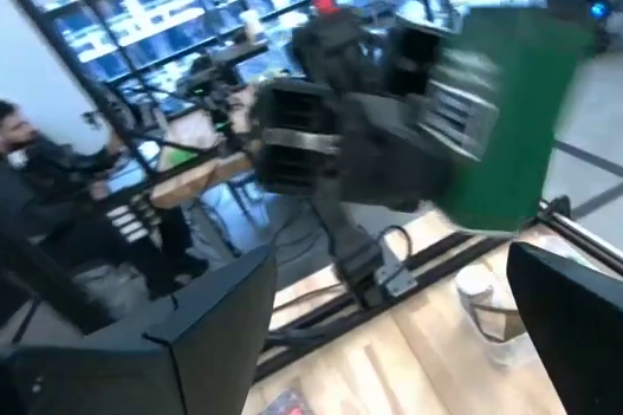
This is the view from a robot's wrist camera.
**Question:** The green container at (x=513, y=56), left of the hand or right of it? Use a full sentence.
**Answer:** Relative to the end effector, the green container at (x=513, y=56) falls on the right.

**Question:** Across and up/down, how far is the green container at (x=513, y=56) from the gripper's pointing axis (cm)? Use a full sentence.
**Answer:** The in-plane displacement from the gripper axis to the green container at (x=513, y=56) amounts to 3.7cm to the right and 5.6cm up.

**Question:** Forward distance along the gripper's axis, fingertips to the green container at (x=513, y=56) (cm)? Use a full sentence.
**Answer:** Only counting the approach direction, the green container at (x=513, y=56) is forward of the fingertip plane by 3.5cm.

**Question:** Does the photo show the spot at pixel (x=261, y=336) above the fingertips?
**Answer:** No.

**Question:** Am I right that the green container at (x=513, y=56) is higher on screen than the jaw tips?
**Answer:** Yes.

